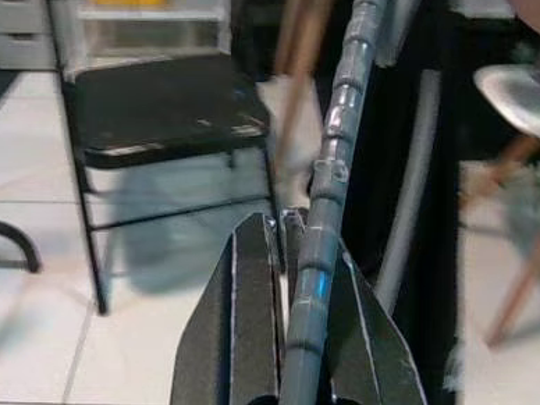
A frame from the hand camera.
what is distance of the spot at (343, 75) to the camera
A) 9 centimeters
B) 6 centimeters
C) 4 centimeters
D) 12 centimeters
A
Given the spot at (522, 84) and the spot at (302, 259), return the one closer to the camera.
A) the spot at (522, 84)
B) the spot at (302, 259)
B
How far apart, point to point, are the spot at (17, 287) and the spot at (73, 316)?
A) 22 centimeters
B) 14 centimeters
B
